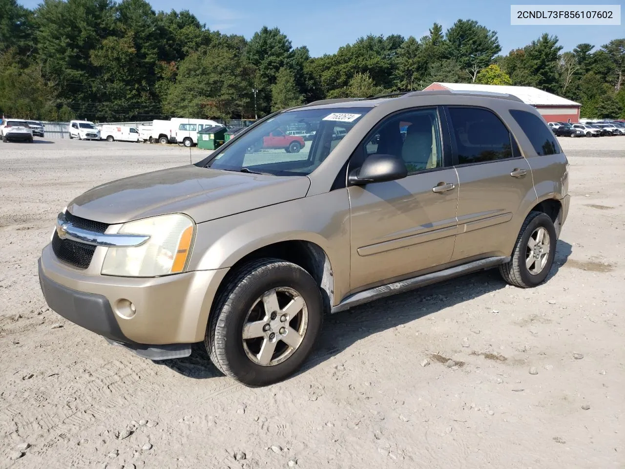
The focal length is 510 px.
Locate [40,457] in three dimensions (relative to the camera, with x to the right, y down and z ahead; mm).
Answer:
(-1386, 1135, 2621)

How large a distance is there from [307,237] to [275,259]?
0.84 ft

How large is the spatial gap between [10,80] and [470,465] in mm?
69298

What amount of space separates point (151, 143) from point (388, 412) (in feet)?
145

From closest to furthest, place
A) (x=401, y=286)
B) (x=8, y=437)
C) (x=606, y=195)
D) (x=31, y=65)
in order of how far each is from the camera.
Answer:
(x=8, y=437) < (x=401, y=286) < (x=606, y=195) < (x=31, y=65)

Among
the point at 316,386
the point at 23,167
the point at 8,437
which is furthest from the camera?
the point at 23,167

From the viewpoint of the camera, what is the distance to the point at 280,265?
10.6 feet

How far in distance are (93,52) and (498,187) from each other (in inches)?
3163

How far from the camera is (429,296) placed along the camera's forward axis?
5059 mm

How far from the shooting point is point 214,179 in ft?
12.0

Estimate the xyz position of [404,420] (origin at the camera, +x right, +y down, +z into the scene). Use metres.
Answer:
(0.53, 1.07, 2.97)

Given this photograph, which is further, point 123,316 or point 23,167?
point 23,167

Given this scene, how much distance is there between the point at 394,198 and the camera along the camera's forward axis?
379cm

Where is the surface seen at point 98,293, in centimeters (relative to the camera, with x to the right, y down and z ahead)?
(-122, 34, 293)

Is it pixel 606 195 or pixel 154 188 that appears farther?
pixel 606 195

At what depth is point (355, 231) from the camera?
3.59 m

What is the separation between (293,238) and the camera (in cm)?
330

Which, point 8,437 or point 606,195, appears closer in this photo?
point 8,437

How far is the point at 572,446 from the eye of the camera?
272 cm

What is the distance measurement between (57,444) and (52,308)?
2.99 ft

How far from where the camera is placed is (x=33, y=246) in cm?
664

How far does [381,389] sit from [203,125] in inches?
1518

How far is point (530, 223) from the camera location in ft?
16.4
